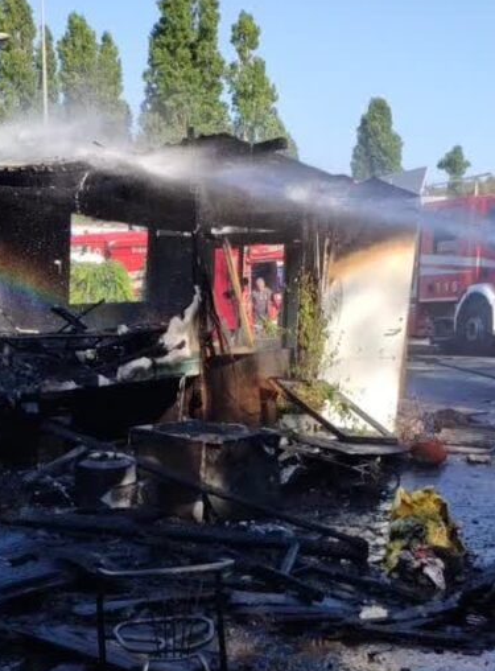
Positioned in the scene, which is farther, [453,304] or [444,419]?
[453,304]

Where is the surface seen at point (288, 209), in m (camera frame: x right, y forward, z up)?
(0.51, 10.64, 1.60)

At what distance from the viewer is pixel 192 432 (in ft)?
25.8

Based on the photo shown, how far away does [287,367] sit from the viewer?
10.3 meters

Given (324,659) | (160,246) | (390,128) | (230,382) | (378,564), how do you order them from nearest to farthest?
(324,659)
(378,564)
(230,382)
(160,246)
(390,128)

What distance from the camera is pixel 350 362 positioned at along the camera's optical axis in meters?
11.1

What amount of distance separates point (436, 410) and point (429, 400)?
108cm

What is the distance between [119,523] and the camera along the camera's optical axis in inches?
267

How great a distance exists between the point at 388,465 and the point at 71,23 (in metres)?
37.0

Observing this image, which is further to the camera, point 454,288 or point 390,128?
point 390,128

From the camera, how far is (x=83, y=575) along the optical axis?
580 centimetres

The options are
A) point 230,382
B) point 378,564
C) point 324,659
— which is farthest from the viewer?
point 230,382

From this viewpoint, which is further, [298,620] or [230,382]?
[230,382]

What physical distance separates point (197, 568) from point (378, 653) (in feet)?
6.10

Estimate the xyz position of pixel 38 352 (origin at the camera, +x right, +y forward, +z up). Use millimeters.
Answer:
(-2574, 10217, -203)

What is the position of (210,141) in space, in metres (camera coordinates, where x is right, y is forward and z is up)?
(-0.43, 9.65, 2.24)

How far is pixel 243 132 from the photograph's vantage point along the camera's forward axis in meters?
39.7

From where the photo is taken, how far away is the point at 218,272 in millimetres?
15131

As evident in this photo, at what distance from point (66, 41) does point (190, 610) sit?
40.6 metres

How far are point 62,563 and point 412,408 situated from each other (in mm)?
7087

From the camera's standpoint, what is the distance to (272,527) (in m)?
7.35

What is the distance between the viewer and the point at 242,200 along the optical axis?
34.7ft

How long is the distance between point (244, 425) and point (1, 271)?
19.8 ft
